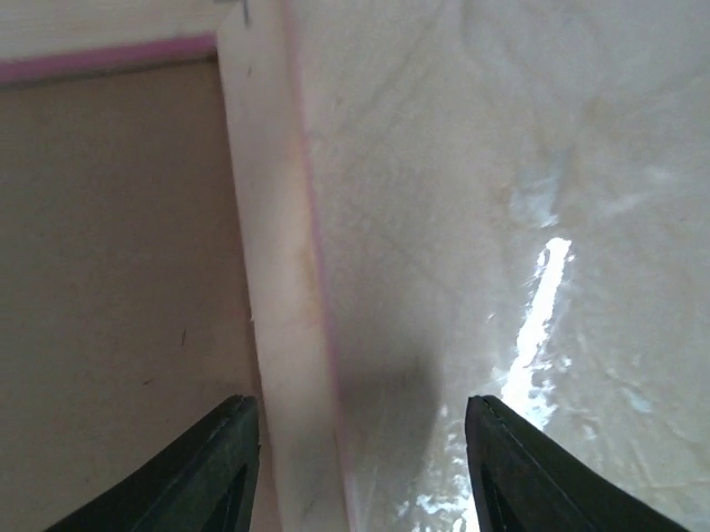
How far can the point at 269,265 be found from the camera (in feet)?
0.361

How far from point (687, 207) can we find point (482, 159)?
0.184 ft

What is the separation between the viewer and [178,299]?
0.107 metres

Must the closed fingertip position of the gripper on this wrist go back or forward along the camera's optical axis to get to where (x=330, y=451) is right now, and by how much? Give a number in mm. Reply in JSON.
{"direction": "forward", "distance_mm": 18}

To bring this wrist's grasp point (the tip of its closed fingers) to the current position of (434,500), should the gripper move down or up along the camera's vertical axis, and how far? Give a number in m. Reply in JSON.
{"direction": "down", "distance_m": 0.029}

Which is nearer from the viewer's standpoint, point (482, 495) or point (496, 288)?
point (482, 495)

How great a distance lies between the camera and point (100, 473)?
0.343 ft

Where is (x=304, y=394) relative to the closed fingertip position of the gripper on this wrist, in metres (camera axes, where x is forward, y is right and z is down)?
(0.017, -0.015, -0.001)

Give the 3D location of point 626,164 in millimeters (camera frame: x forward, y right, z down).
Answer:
(113, 71, -27)

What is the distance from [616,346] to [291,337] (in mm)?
86

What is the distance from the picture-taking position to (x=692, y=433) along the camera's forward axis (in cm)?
11.5

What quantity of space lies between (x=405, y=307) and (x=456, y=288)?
0.014 meters

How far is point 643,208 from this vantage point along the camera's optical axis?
11.3cm

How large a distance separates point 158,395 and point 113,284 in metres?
0.029

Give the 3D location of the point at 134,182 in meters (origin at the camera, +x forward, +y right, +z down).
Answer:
(0.106, -0.055, -0.021)

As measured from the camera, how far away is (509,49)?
11.2cm

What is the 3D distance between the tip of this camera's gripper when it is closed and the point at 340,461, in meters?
0.026

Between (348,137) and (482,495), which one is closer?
(482,495)

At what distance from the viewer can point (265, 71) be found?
10.9 centimetres

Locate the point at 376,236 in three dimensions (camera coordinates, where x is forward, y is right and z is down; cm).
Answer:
(11.3, 0.5, -0.8)

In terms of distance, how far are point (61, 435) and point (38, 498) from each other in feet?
0.055

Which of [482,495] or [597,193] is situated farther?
[597,193]

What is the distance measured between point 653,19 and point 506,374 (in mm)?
100

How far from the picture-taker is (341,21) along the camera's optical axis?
111 mm

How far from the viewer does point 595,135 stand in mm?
113
